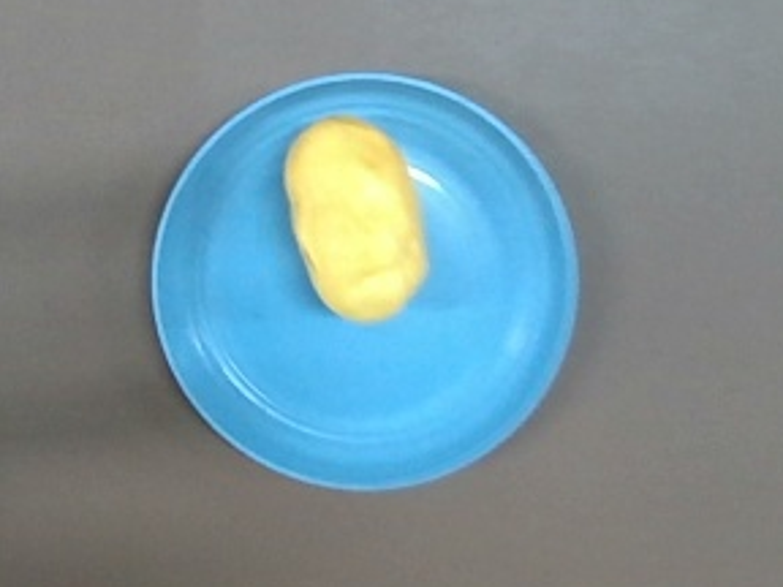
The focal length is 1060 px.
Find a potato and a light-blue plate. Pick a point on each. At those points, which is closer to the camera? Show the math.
Potato: at (349, 186), depth ≈ 44.6 cm
Light-blue plate: at (343, 403), depth ≈ 51.5 cm
Comparison: 44.6 < 51.5
Closer: potato
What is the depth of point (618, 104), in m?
0.482
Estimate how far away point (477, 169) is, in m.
0.484
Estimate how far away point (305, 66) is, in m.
0.489
